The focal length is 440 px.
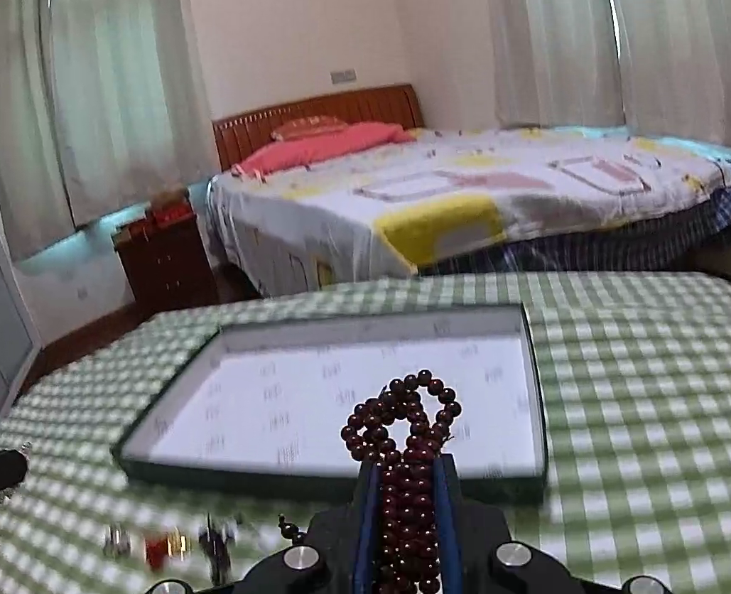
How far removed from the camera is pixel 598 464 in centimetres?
23.5

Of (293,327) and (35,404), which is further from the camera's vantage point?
(35,404)

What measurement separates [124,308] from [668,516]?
106.89 inches

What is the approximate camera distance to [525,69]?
5.948ft

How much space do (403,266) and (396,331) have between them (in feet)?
0.693

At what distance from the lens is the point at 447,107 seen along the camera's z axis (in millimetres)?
2566

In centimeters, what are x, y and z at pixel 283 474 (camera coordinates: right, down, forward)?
(-5.2, 10.7, 24.9)

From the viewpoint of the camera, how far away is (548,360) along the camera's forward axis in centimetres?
35.1

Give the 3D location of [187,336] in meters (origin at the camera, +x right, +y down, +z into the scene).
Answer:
(-0.242, 0.046, 0.554)

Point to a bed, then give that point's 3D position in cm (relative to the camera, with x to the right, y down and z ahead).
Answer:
(489,200), at (19.8, -16.3, 68.4)

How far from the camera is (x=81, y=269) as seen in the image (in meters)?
2.180

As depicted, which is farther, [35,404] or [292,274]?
[292,274]

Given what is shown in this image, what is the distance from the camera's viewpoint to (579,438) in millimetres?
261

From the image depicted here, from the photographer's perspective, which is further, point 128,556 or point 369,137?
point 369,137

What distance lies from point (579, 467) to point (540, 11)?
2.036 meters

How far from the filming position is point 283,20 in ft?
7.663

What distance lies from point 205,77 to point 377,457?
2.697 metres

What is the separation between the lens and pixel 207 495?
0.930 ft

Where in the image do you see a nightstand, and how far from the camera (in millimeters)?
(165,267), 2092 millimeters
